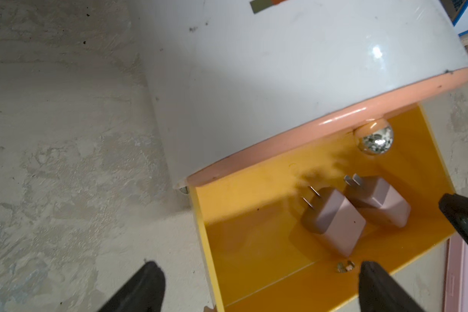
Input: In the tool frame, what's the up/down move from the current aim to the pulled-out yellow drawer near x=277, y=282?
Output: Move 12.5 cm down.
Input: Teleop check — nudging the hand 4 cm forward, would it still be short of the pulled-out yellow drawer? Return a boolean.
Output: true
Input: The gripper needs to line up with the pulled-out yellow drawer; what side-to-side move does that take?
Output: 1.1 cm right to line up with the pulled-out yellow drawer.
